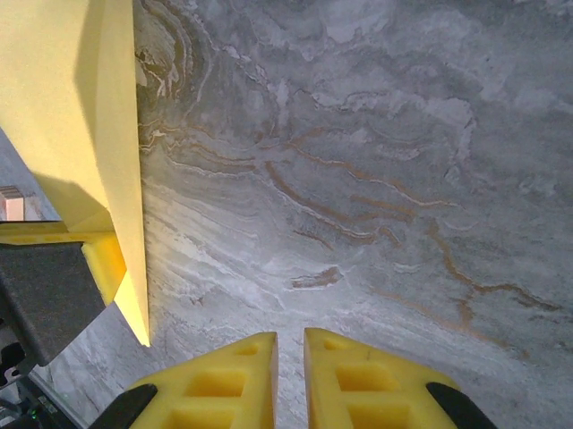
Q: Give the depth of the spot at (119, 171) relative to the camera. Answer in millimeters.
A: about 192 mm
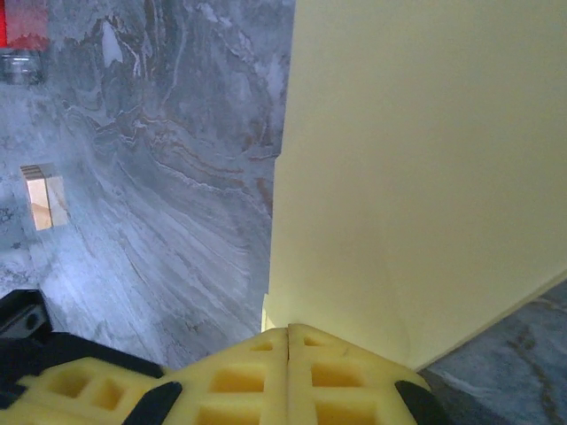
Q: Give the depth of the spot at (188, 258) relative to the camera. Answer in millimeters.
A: about 141 mm
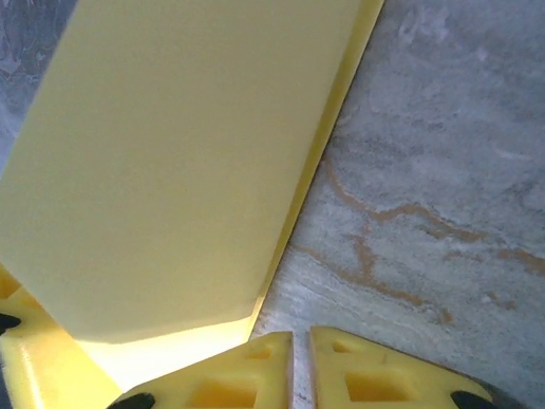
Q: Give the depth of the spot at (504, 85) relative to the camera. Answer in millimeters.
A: about 52 mm
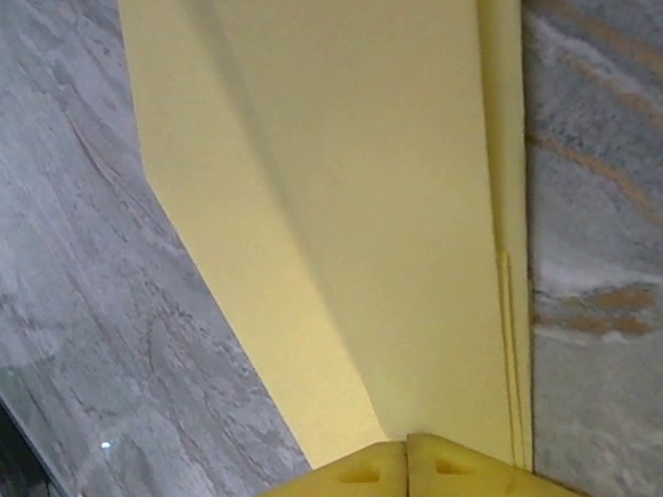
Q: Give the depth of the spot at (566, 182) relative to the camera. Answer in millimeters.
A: about 63 mm
